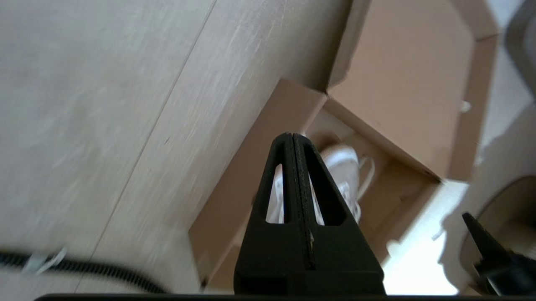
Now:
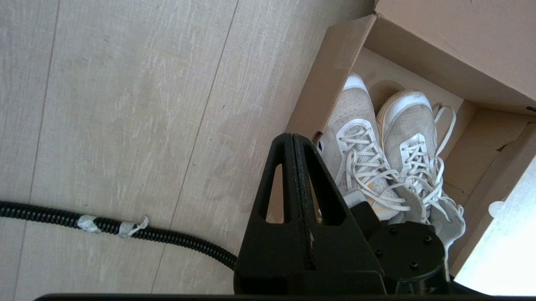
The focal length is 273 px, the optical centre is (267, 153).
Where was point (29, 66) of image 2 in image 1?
out of view
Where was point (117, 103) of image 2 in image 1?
[39, 126]
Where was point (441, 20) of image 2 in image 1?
[376, 103]
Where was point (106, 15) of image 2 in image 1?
[35, 27]
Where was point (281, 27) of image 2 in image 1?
[236, 71]
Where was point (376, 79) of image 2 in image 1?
[317, 128]
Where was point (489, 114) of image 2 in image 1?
[398, 167]
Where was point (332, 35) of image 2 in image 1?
[284, 90]
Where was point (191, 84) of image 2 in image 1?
[134, 114]
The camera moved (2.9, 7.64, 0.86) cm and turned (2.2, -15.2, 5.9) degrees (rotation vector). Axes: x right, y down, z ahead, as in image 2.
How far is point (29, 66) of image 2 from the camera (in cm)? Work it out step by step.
Same point in image 1: out of view, so can't triangulate
Depth: about 35.5 cm
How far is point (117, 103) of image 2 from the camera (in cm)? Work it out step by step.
Same point in image 1: (39, 126)
Lens distortion: small
With the camera's turn undone = (39, 126) rotated by (-2.2, 15.2, -5.9) degrees = (141, 156)
Shift in y = 156 - 103 = 53 px
Pixels from centre = 156 - 153 = 3 px
Depth = (focal length * move down - pixels from centre * move ahead) / shift = (273 * 7.64 - 3 * 0.86) / 53 = (2085.72 - 2.58) / 53 = 2083.14 / 53 = 39.3 cm
